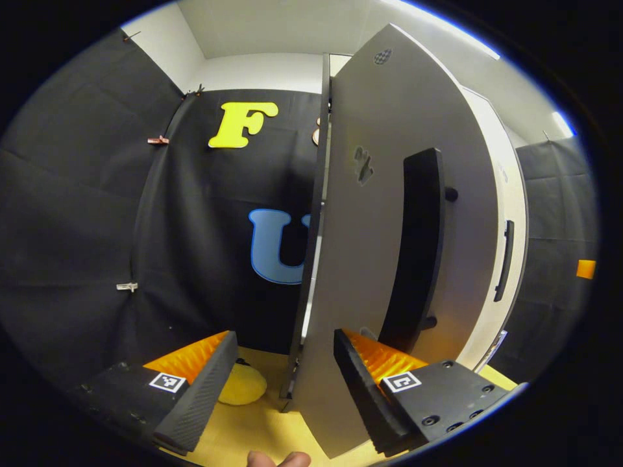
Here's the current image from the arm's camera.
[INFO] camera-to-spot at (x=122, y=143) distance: 47.1 centimetres
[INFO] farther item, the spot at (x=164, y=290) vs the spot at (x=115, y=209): the spot at (x=164, y=290)
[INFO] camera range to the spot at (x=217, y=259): 79.0 centimetres
